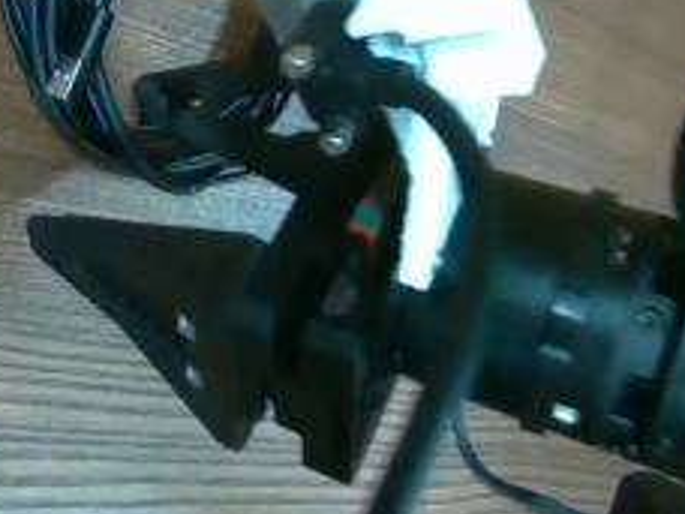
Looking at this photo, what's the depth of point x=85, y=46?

About 28.9 centimeters.

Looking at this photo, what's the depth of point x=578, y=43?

About 47.9 centimeters.

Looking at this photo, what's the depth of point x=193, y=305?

About 23.7 centimeters.

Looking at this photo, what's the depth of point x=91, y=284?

About 26.0 centimeters.

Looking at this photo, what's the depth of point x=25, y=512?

About 32.7 centimeters.

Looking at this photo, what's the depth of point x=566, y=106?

About 48.4 centimeters.

